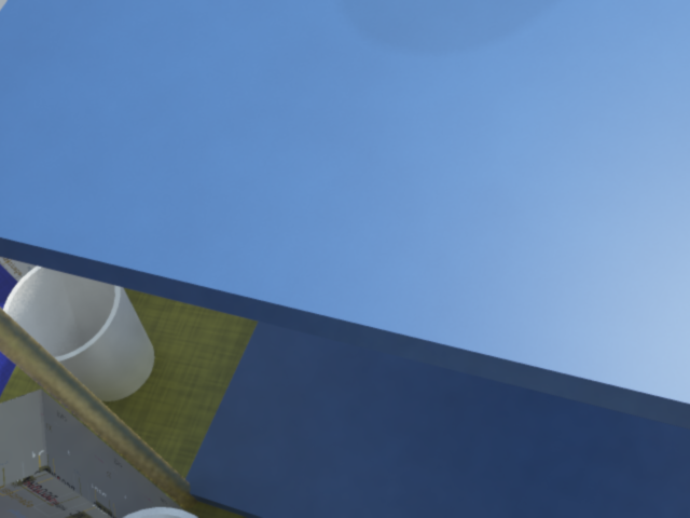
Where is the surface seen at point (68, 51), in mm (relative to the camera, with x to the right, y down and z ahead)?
(-90, -68, 306)

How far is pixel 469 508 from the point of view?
472 mm

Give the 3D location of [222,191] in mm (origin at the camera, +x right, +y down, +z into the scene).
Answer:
(-34, -19, 260)

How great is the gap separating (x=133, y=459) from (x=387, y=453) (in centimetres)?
13.3

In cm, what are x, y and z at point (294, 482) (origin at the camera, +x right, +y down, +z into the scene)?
(-2.7, 12.0, 50.1)

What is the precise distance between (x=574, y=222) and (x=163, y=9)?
0.16 metres

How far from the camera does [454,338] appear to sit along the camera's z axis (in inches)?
8.66

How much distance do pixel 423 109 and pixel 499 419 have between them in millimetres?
273

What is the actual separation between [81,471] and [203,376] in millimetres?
175

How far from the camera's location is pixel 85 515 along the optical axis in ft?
1.31

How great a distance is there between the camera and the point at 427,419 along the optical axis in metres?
0.50

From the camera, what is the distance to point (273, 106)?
0.896 ft

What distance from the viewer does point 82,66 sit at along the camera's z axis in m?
0.30

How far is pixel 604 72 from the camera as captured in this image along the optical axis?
25.3 cm

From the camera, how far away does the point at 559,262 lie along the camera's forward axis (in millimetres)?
225

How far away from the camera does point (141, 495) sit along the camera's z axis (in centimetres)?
45.5

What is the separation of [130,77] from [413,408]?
27.7cm

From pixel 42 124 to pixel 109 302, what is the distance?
0.953 ft
